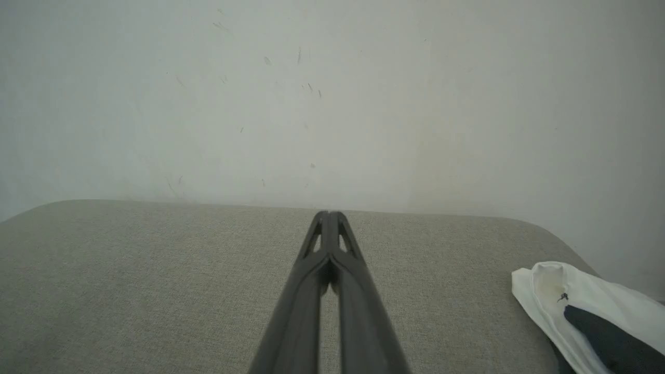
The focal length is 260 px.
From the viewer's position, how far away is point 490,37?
1.371ft

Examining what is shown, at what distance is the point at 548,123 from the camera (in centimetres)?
46.5

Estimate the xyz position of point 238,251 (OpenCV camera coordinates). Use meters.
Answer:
(-0.128, 0.090, 0.355)

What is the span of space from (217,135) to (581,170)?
2.518 ft

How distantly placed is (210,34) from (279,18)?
14.2 cm

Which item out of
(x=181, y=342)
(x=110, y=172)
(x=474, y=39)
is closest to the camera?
(x=181, y=342)

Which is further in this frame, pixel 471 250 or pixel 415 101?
pixel 415 101

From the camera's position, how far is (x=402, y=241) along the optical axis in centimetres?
38.2

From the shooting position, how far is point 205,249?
1.185 feet

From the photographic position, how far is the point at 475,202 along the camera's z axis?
55.9cm

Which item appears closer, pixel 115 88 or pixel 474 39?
pixel 474 39

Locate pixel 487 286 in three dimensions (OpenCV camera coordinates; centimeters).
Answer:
(18.3, 11.8, 29.9)

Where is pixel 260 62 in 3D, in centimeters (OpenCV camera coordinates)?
(-13.7, -24.1, 49.7)

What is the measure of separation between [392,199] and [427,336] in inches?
14.50

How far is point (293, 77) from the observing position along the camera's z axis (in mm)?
499

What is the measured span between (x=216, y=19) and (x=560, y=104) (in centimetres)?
64.7

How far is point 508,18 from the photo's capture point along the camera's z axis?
1.319ft

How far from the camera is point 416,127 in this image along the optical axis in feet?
1.664

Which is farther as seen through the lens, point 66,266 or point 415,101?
point 415,101

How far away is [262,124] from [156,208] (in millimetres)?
269

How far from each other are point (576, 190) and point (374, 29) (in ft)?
1.698

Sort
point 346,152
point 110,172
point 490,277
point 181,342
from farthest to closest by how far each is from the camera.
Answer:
point 110,172 > point 346,152 > point 490,277 > point 181,342

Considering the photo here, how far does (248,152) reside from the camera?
0.595 meters
